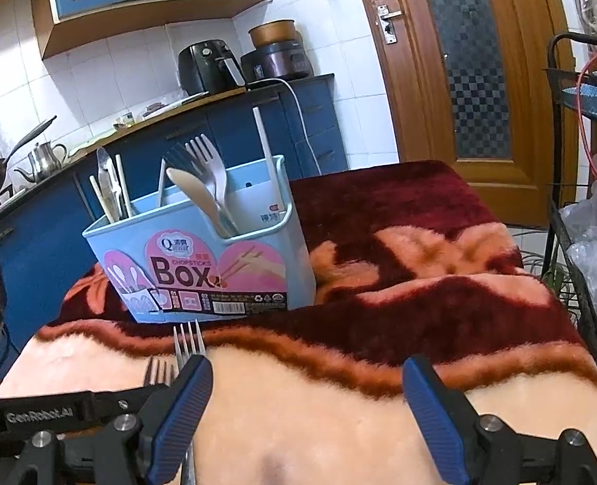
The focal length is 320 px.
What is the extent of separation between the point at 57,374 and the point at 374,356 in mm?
305

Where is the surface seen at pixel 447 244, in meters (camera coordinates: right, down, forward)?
(0.131, 0.000, 0.261)

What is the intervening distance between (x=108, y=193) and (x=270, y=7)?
1.65 meters

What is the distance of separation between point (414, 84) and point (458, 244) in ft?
3.90

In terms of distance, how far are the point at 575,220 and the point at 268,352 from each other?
0.40m

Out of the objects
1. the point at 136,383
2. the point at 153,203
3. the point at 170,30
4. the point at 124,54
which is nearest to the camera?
the point at 136,383

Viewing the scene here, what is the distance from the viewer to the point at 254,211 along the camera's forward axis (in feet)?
0.89

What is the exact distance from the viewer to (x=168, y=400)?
81 mm

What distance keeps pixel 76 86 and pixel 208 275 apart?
1.32m

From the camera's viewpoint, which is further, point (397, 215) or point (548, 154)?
point (548, 154)

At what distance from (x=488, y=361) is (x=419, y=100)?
1.32 meters

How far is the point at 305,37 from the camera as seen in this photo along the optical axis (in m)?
1.40

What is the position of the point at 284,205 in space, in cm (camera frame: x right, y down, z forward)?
(-1.1, -2.9, 24.6)

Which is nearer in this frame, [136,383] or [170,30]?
[136,383]

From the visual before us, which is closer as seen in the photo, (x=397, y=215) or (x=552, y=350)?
(x=552, y=350)

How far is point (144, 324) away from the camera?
0.932ft

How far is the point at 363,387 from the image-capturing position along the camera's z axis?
16.2 centimetres

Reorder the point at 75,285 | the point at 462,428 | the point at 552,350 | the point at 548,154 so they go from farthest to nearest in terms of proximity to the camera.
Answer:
the point at 548,154 → the point at 75,285 → the point at 552,350 → the point at 462,428

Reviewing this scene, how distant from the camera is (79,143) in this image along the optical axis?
40.84 inches

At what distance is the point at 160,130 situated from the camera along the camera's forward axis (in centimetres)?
83.3

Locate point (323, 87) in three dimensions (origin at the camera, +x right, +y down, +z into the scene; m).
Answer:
(0.119, -0.767, 1.439)

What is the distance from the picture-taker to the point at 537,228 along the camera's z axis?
46.29 inches

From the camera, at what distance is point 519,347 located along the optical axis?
0.484 feet
